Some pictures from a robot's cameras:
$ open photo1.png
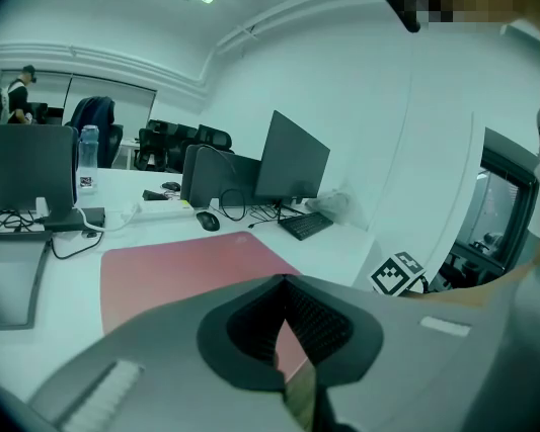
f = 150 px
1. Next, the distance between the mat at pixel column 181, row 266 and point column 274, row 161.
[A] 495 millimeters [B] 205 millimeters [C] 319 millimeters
[A] 495 millimeters
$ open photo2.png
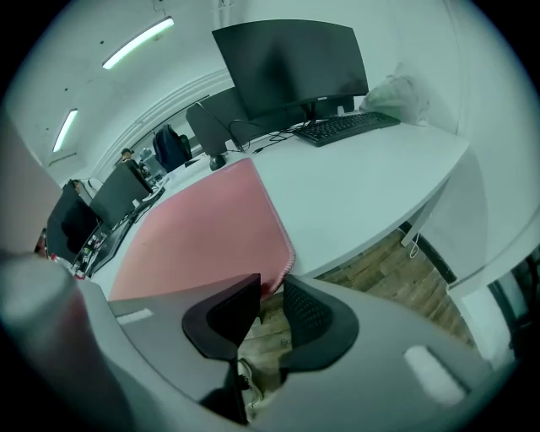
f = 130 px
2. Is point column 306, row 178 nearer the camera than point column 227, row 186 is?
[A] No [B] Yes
[B] Yes
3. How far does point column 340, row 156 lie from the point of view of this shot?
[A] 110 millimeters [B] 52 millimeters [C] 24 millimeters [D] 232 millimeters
[D] 232 millimeters
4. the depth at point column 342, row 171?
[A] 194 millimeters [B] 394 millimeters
[A] 194 millimeters
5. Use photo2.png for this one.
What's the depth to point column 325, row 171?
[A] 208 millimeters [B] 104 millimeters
[A] 208 millimeters
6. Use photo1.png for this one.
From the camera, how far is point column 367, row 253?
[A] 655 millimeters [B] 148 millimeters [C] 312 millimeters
[A] 655 millimeters
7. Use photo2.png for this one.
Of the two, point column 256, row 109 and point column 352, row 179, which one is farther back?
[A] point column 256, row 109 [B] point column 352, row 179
[A] point column 256, row 109
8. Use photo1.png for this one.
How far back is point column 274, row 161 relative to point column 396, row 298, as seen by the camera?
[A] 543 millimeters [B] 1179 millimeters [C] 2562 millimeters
[A] 543 millimeters
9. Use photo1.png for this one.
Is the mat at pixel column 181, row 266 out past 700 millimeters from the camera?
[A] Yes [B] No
[B] No
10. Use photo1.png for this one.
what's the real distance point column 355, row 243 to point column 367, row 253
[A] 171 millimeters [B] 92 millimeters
[B] 92 millimeters
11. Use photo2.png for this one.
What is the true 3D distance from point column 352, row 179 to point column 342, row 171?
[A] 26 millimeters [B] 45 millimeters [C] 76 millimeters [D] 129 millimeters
[A] 26 millimeters
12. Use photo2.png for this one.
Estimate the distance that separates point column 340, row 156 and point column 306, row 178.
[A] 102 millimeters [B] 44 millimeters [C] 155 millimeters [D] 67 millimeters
[A] 102 millimeters
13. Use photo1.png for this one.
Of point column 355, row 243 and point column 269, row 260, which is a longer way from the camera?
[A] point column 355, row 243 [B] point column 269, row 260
[A] point column 355, row 243
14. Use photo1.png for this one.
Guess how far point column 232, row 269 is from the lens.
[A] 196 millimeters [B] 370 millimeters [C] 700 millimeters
[B] 370 millimeters
